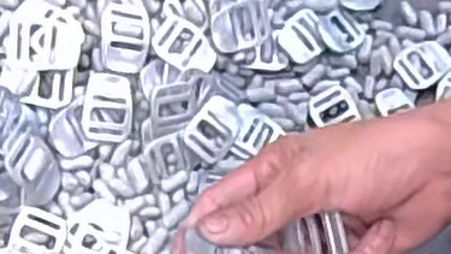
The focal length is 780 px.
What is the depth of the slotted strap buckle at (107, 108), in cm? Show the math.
Edge pixels: (107, 73), (107, 143)
Actual size: about 4.1 cm
Apparent size = 143 - 73 = 70 px
Distance = focal length * actual size / apparent size = 780 * 4.1 / 70 = 45.7 cm
